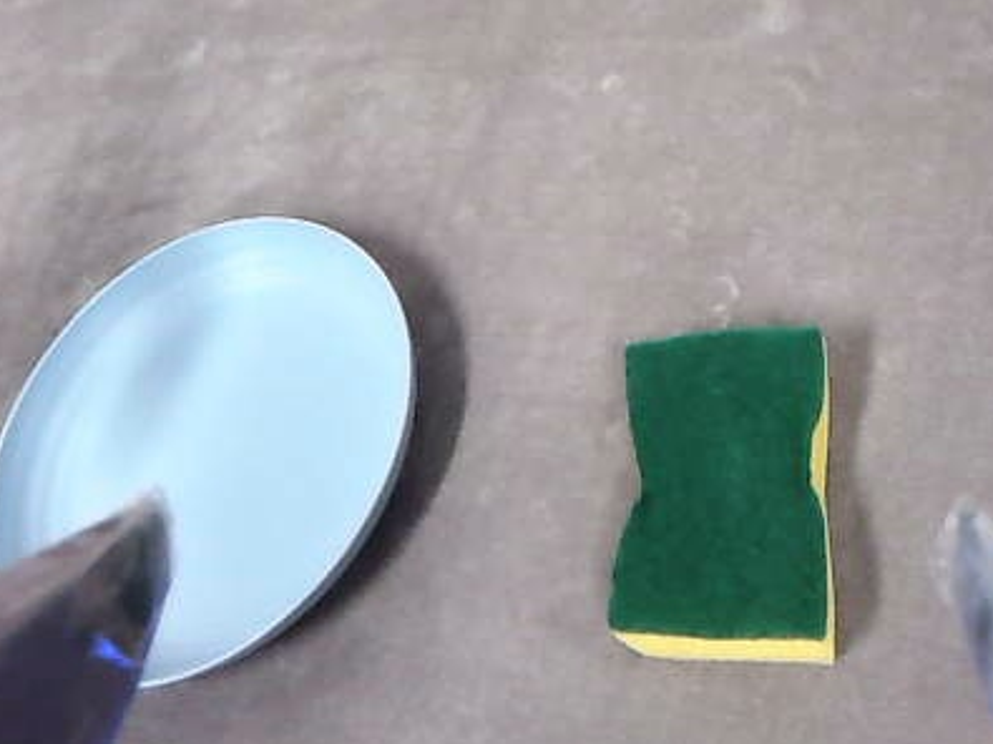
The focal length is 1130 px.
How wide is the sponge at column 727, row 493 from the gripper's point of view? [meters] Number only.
0.060
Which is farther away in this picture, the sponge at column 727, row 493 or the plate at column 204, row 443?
plate
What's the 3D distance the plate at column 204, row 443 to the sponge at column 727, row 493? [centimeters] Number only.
23.1
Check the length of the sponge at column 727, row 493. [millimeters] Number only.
103
